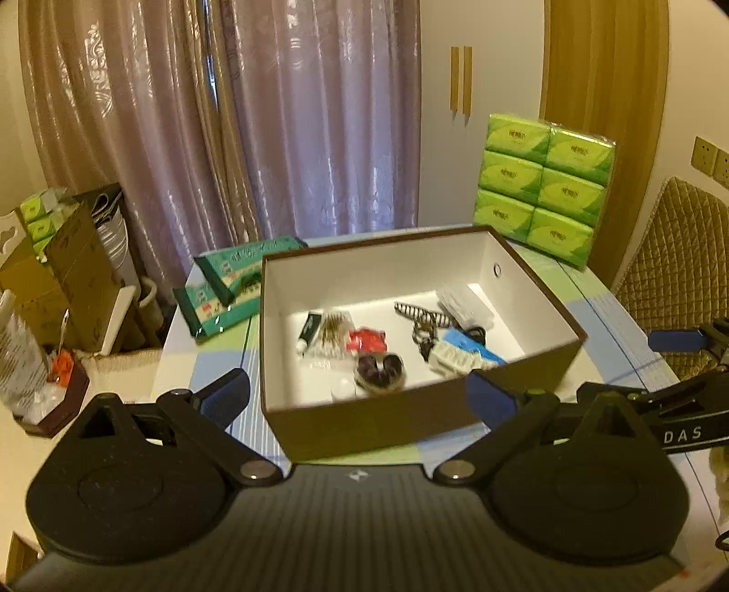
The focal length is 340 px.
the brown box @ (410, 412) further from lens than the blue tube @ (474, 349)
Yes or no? No.
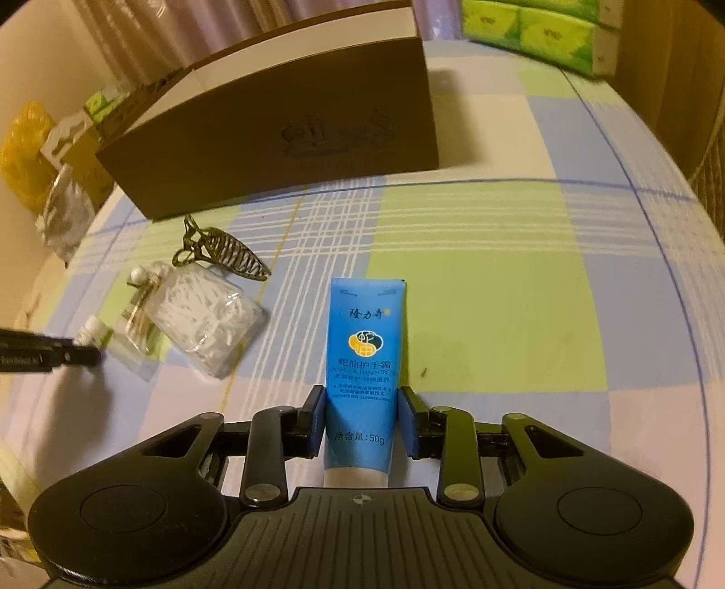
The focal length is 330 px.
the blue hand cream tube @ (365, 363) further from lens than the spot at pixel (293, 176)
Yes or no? No.
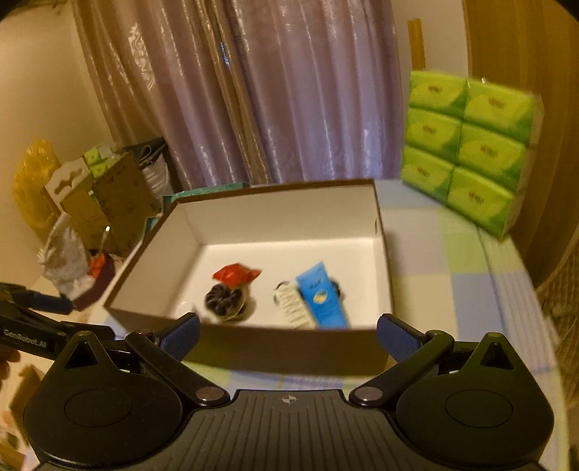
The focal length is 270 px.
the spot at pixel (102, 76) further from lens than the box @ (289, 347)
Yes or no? Yes.
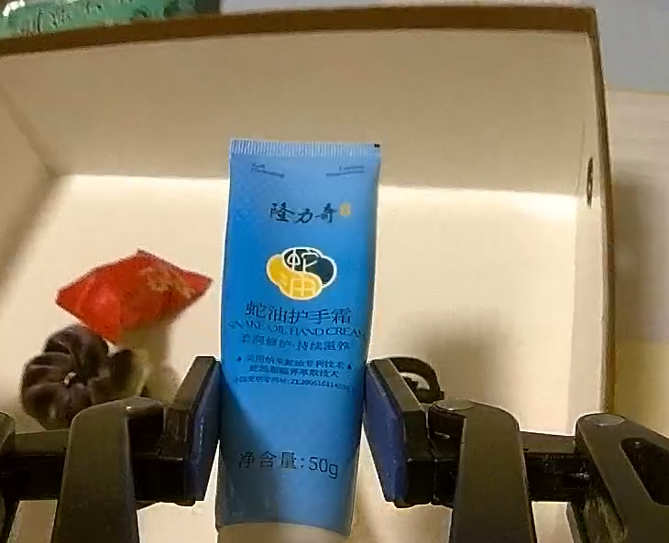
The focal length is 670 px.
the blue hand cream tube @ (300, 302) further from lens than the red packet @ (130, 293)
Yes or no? No.
